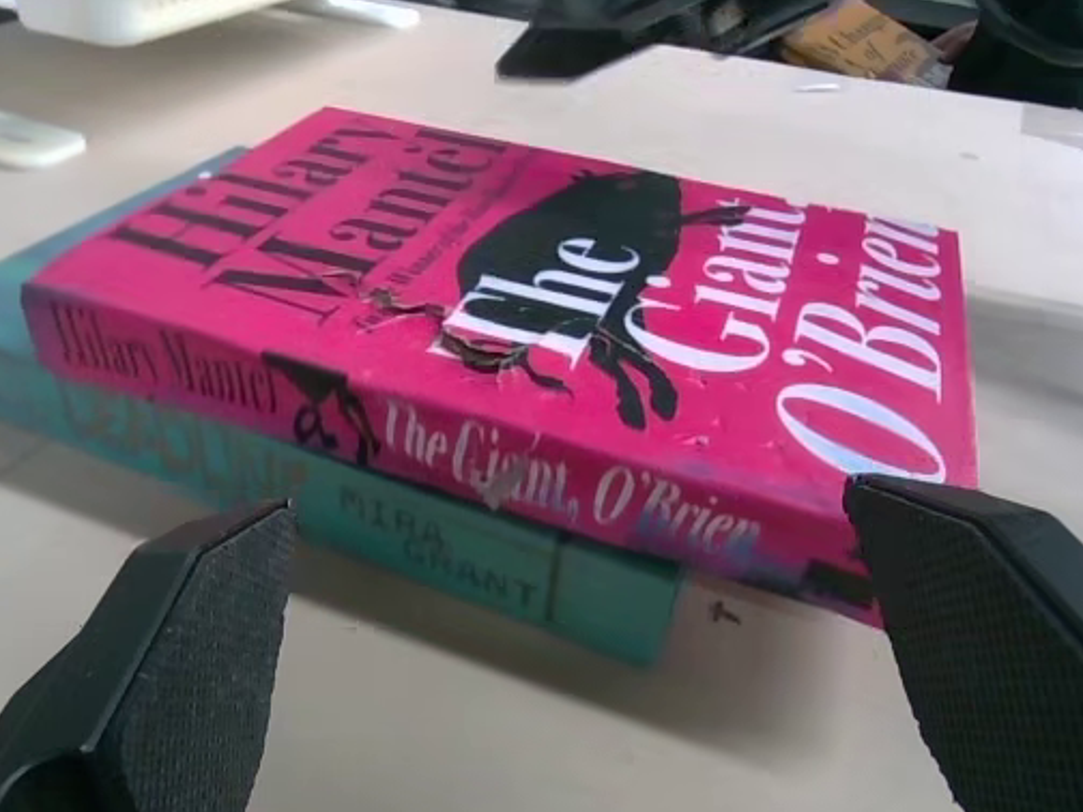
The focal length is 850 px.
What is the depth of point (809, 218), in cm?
27.0
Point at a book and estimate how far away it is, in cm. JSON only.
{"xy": [654, 364], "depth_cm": 20.3}
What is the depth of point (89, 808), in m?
0.060
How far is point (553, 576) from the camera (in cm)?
19.9
